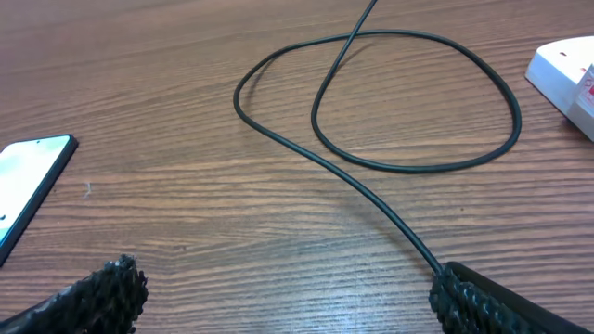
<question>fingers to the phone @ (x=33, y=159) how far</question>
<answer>30.2 cm</answer>
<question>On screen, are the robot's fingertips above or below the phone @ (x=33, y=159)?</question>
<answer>below</answer>
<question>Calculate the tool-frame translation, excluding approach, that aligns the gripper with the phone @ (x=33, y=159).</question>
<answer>left by 24.1 cm, down by 3.7 cm</answer>
